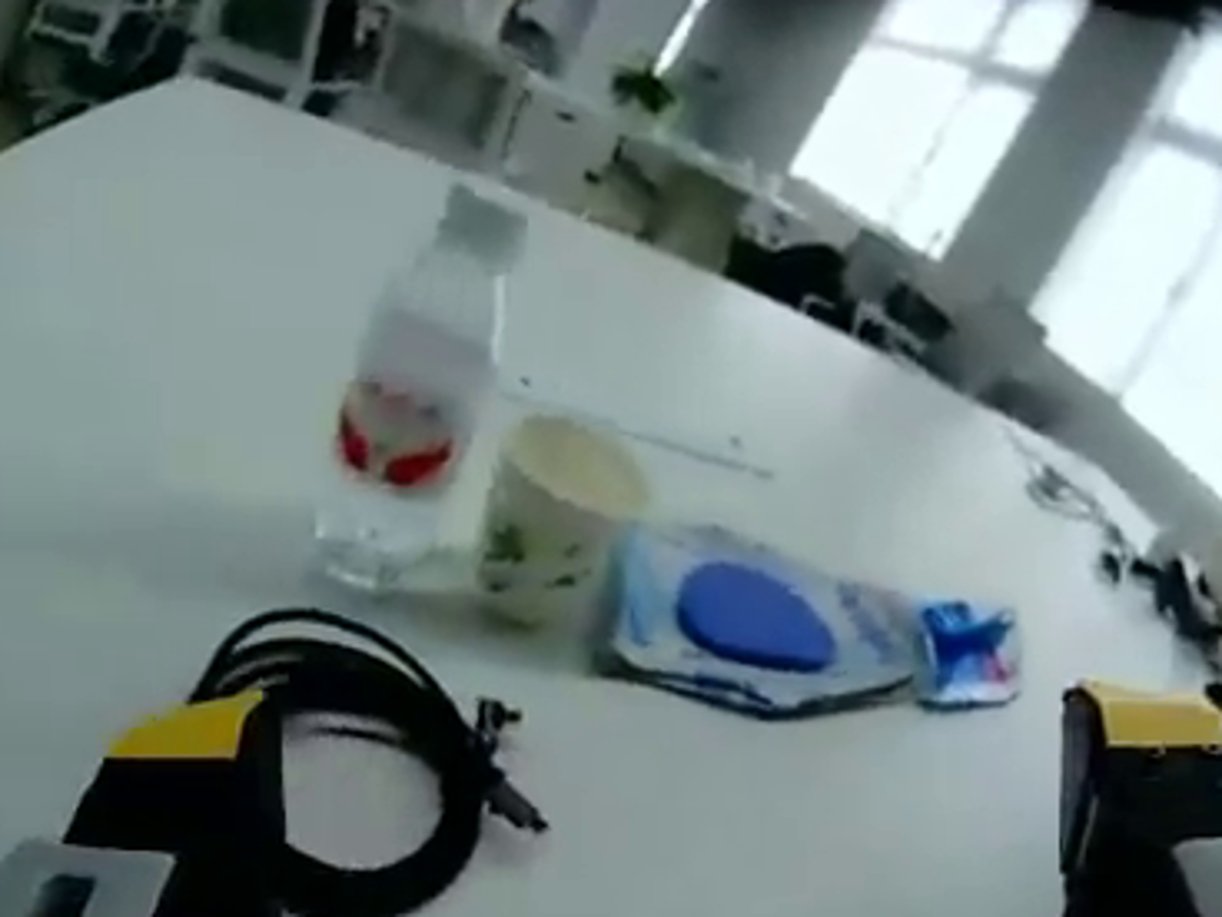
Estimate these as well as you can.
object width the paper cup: 0.057m.
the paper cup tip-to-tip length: 0.096m.
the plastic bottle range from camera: 0.234m.
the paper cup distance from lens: 0.285m.
